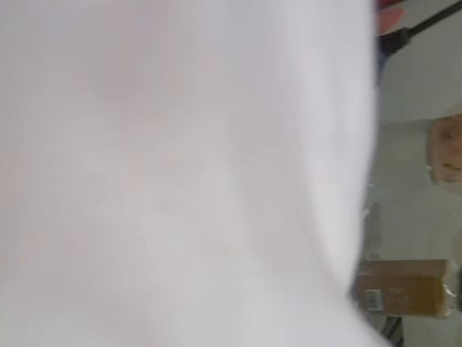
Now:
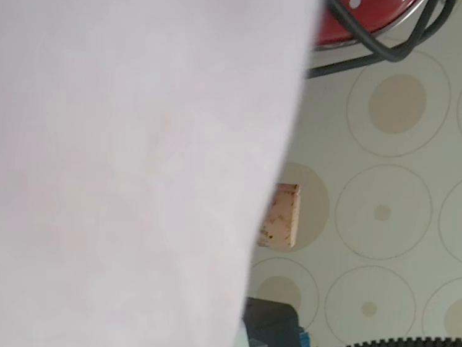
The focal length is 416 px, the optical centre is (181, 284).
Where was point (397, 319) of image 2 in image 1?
out of view
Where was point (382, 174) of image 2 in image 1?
out of view
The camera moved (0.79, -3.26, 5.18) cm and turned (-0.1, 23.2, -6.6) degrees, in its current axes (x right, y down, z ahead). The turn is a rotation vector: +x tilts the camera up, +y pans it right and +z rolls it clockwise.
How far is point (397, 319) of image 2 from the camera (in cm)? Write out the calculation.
In image 1: out of view, so can't triangulate
Depth by eye ≈ 51.8 cm
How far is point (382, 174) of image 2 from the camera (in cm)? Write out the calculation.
In image 1: out of view, so can't triangulate
Depth by eye ≈ 49.5 cm
